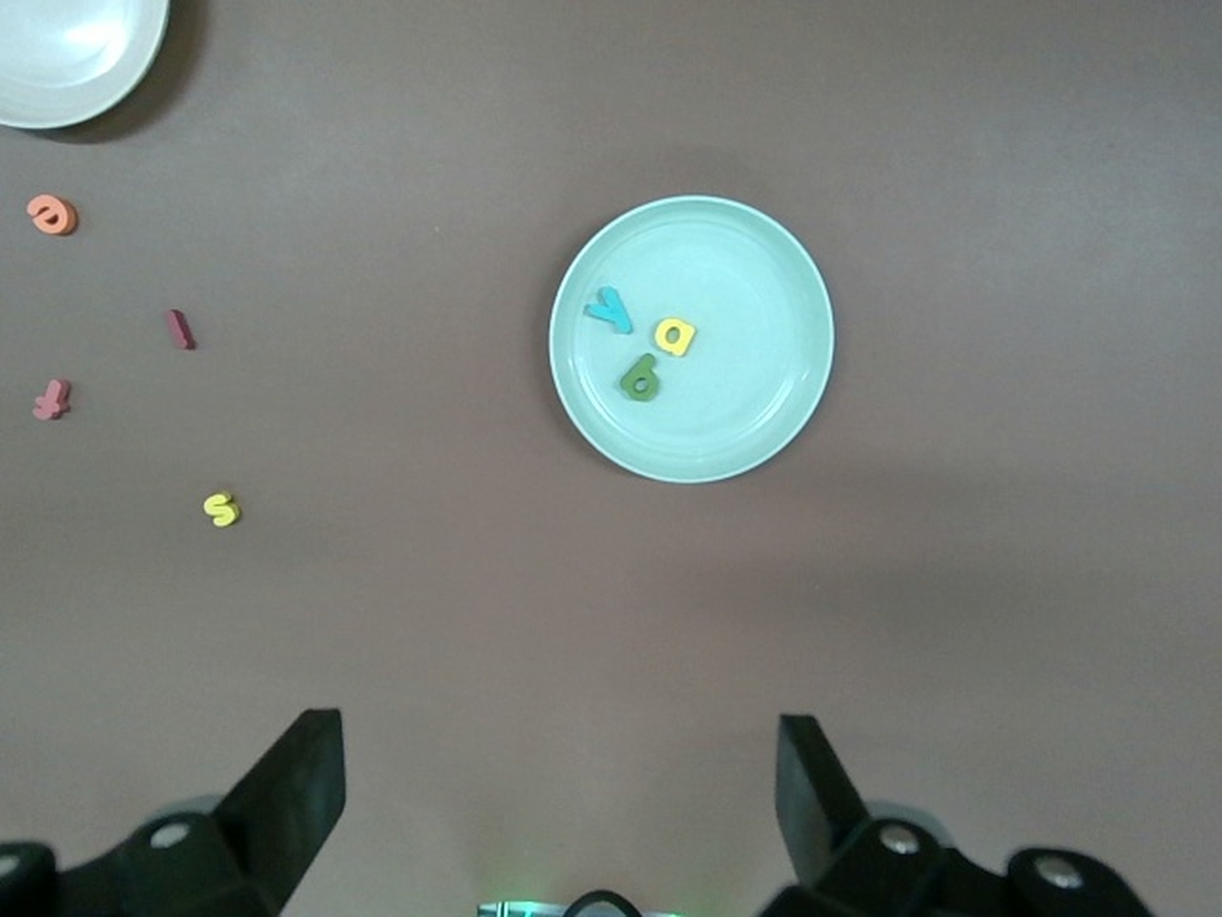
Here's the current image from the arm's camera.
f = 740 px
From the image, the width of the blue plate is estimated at 19.7 cm.
